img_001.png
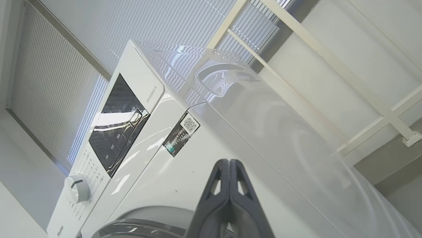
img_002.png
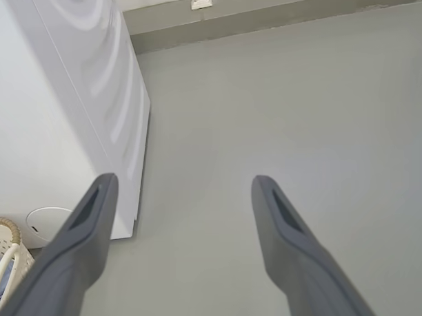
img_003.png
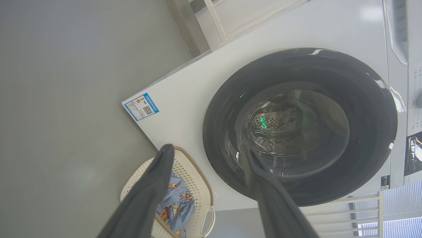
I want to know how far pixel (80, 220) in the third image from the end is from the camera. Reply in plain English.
Pixel (80, 220) in the third image from the end sits about 46.2 cm away.
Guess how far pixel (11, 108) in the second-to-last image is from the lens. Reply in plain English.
The camera is 39.4 cm from pixel (11, 108) in the second-to-last image.
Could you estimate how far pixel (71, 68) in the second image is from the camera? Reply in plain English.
Around 43.6 cm.
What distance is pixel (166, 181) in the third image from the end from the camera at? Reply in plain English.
32.9 cm or so.
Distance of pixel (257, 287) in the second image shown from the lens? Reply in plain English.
I'd estimate 52.5 cm.
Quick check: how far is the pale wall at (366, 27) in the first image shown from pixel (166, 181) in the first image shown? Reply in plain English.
Just about 105.2 cm.
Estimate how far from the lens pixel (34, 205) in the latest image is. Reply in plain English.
It's 32.0 cm away.
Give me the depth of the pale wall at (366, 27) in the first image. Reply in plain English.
92.4 cm, roughly.
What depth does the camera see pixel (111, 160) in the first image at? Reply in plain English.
Estimated at 38.6 cm.
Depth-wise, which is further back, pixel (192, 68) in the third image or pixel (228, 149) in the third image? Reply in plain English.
That's pixel (228, 149) in the third image.
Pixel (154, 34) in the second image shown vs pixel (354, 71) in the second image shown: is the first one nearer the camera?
no
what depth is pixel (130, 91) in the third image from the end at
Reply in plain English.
Estimated at 34.2 cm.
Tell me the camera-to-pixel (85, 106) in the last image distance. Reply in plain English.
Roughly 46.7 cm from the viewpoint.
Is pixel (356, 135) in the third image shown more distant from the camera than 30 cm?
yes
